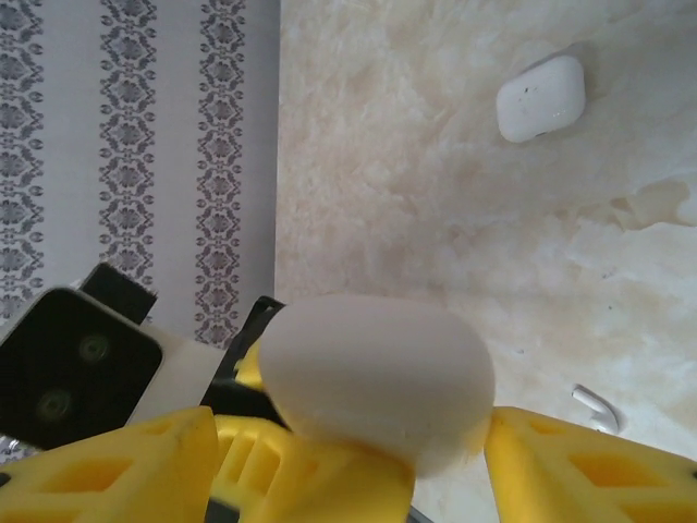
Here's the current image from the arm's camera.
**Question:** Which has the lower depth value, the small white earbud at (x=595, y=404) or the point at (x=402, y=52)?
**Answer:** small white earbud at (x=595, y=404)

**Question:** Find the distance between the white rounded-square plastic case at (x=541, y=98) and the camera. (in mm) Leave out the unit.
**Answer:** 277

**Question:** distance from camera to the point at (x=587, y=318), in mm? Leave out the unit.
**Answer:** 273

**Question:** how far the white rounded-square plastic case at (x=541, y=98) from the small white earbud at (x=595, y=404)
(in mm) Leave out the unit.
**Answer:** 199

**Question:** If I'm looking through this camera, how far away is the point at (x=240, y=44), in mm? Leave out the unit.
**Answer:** 690

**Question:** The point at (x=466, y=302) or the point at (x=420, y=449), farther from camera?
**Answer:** point at (x=466, y=302)

